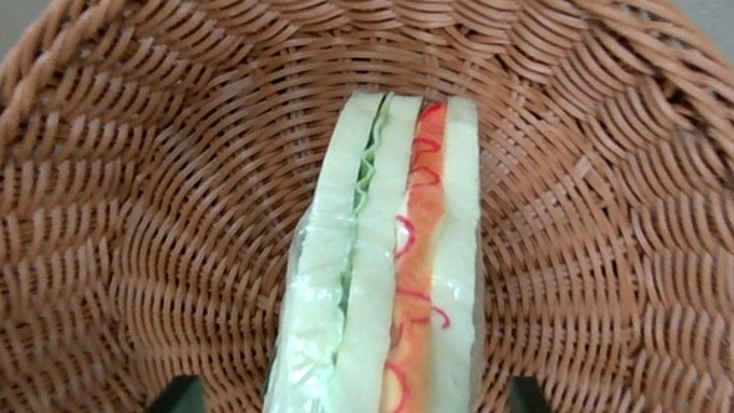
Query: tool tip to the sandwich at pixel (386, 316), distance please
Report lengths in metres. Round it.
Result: 0.03 metres
